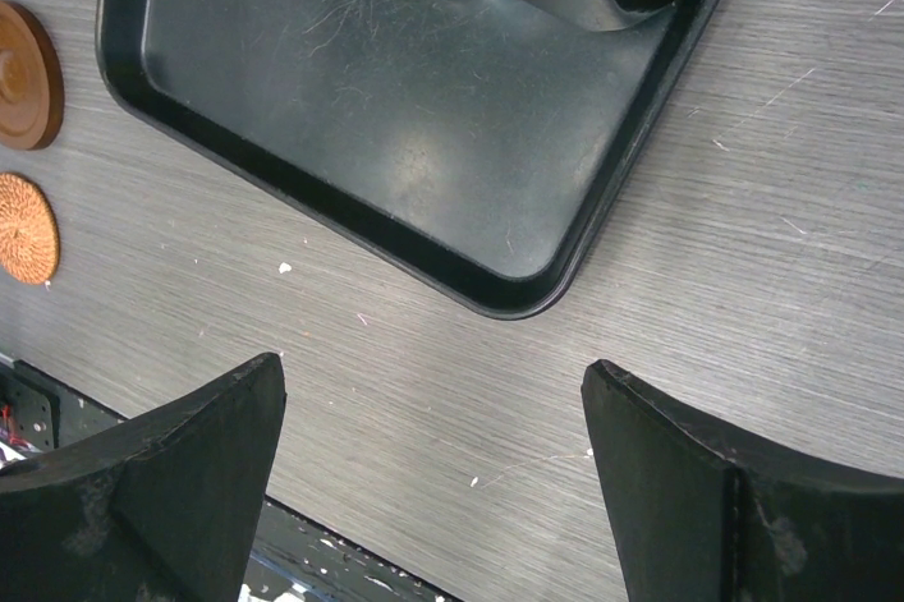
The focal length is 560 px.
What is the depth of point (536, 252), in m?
0.292
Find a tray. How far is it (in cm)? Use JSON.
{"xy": [440, 116], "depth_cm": 29.5}
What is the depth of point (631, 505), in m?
0.112
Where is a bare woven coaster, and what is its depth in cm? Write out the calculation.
Pixel: (18, 219)
Opposite edges: (2, 174), (38, 283)
Span in the image = sqrt((38 - 2)**2 + (283 - 174)**2) = 115 px
Real span ~ 9.7 cm
Distance from the camera = focal length * real span / span in the image = 560 * 9.7 / 115 = 47.2 cm
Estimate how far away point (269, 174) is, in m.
0.333
